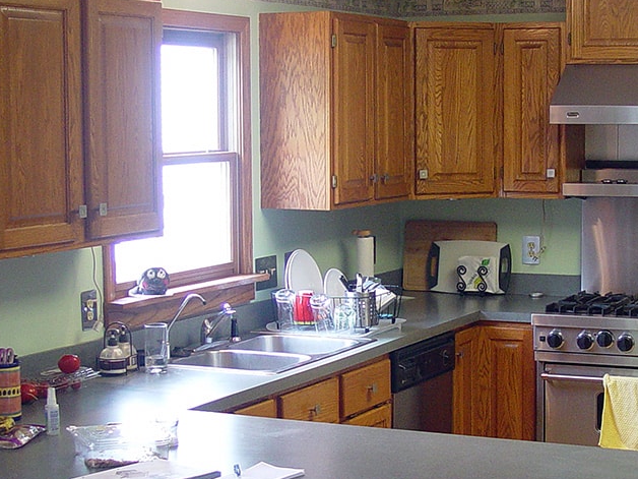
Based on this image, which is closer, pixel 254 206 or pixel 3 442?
pixel 3 442

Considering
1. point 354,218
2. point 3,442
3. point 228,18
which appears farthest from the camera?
point 354,218

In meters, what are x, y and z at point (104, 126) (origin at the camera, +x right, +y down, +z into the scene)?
(-0.64, -0.33, 4.22)

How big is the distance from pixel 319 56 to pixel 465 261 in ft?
5.30

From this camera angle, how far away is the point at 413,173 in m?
6.33

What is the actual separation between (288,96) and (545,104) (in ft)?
4.16

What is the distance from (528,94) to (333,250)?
3.65 feet

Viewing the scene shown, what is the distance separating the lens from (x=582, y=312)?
6.01m

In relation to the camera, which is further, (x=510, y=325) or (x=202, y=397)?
(x=510, y=325)

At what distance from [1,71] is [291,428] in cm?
124

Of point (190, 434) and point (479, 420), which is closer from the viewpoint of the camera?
point (190, 434)

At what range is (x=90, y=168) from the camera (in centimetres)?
418

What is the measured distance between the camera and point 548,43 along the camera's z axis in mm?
6212

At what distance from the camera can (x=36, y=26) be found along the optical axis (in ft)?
12.9

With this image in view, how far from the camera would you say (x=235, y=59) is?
218 inches

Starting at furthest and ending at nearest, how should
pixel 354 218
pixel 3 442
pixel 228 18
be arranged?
1. pixel 354 218
2. pixel 228 18
3. pixel 3 442

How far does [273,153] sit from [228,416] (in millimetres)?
1848

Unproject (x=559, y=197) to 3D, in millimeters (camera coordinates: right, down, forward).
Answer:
(1083, -188, 6305)

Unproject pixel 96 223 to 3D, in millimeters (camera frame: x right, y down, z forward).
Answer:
(-663, -47, 4223)

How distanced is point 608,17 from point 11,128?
3.07 meters

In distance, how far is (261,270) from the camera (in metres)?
5.74

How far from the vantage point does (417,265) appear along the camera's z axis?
6.94 m

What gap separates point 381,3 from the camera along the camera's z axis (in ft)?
21.8
